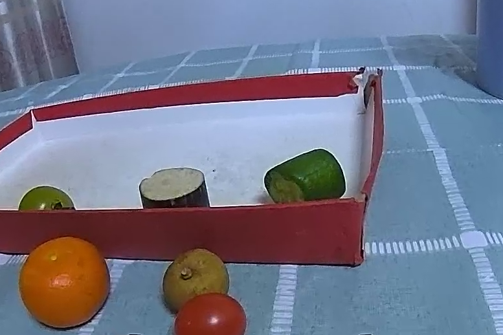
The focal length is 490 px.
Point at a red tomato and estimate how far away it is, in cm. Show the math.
Pixel: (211, 321)
Edge pixels: (174, 325), (245, 325)
Size in the image = 245 - 174 = 71 px
True size ≈ 2.7 cm
Distance = focal length × true size / size in the image = 490 × 2.7 / 71 = 18.6 cm
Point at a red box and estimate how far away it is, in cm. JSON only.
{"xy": [92, 149], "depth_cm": 39.0}
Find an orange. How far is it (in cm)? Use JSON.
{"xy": [63, 280], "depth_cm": 20.0}
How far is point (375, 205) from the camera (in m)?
0.26
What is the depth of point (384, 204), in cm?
26.2
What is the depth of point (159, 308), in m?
0.22
